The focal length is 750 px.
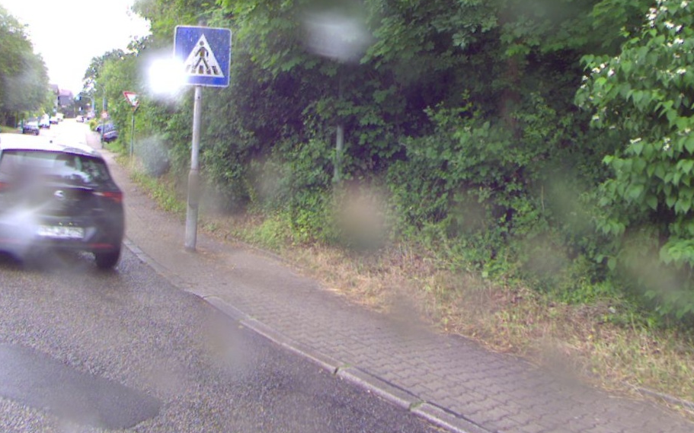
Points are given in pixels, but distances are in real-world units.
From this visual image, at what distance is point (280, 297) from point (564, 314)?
9.40 ft

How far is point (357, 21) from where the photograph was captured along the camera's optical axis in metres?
9.56

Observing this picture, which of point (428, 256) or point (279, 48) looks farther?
point (279, 48)

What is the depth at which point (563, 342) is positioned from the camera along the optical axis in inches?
279

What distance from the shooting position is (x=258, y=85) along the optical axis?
12271 mm

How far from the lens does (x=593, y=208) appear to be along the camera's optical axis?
7.51 m

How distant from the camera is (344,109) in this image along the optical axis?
1051 cm

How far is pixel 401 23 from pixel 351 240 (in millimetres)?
3210

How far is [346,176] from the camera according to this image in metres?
10.8

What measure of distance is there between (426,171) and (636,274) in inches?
133

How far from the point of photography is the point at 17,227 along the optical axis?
7.56 metres

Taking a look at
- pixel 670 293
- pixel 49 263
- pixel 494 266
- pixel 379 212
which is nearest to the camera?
pixel 670 293

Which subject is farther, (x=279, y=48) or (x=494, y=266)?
(x=279, y=48)

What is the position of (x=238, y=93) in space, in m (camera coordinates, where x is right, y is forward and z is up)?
(-1.71, 11.51, 1.84)

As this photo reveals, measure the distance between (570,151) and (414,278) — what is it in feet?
8.04

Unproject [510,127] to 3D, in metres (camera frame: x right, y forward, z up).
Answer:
(2.05, 9.71, 1.10)

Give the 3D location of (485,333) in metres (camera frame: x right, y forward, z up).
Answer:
(1.29, 7.31, -1.06)

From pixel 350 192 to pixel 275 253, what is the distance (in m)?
1.54

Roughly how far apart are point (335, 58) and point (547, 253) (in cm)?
374

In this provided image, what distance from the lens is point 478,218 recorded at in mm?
9475

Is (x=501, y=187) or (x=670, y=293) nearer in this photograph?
(x=670, y=293)

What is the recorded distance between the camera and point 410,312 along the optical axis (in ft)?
26.4

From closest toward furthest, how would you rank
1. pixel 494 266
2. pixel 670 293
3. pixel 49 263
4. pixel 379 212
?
pixel 670 293 < pixel 49 263 < pixel 494 266 < pixel 379 212
